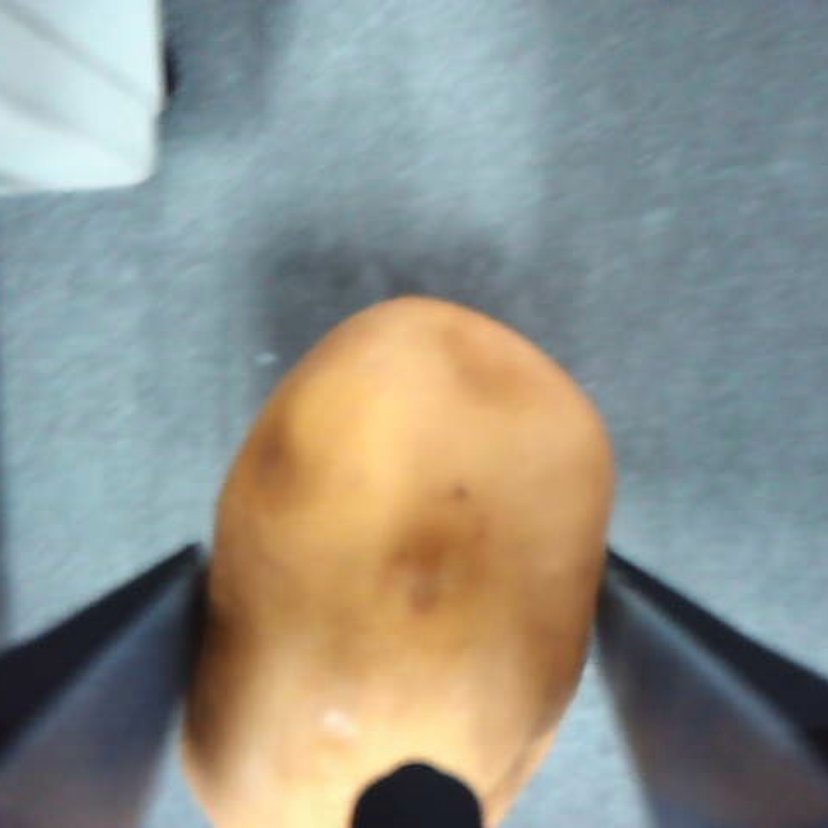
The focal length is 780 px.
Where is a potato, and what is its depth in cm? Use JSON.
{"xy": [406, 564], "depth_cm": 9.3}
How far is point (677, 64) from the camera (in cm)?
14.6
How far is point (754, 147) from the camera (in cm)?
14.5
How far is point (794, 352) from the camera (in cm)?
14.5
